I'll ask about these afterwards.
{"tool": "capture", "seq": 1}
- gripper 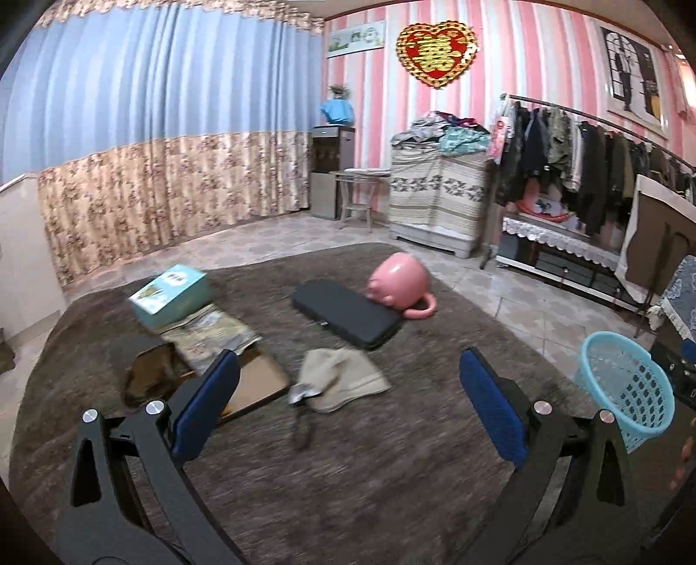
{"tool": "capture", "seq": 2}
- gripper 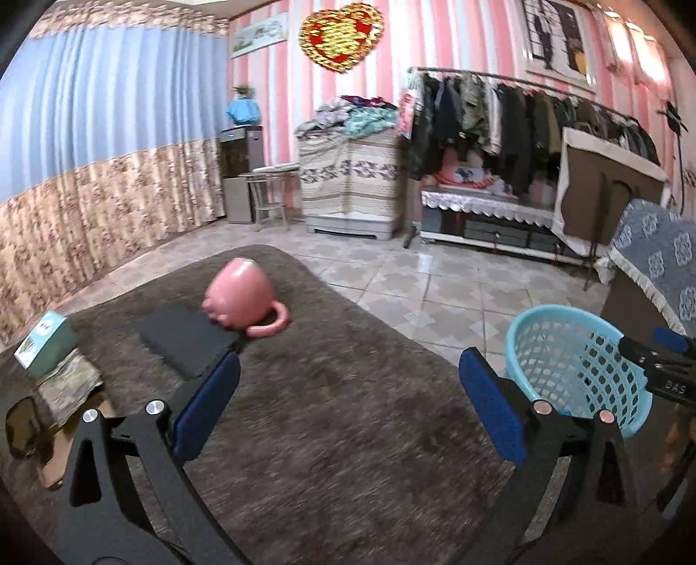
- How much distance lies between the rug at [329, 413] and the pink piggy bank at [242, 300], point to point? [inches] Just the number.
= 6.1
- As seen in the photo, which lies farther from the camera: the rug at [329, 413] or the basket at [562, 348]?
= basket
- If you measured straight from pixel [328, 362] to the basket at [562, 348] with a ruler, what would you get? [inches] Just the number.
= 14.8
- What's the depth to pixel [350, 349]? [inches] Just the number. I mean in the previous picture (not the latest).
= 12.4
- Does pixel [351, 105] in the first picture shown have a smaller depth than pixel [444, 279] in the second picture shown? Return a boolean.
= False
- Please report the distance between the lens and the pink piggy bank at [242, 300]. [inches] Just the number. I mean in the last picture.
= 11.0
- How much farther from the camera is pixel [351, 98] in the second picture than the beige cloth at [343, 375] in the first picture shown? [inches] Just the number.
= 62.1
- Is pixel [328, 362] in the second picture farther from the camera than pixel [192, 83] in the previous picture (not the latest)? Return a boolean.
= False
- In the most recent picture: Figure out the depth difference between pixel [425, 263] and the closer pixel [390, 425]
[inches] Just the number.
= 57.4
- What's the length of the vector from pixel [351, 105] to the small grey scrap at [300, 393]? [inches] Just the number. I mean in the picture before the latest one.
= 119.1
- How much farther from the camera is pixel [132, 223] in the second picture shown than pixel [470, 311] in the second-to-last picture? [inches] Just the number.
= 55.7
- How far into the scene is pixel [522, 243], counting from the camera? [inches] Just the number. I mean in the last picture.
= 65.6
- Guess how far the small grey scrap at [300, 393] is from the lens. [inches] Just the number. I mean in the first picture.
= 8.9
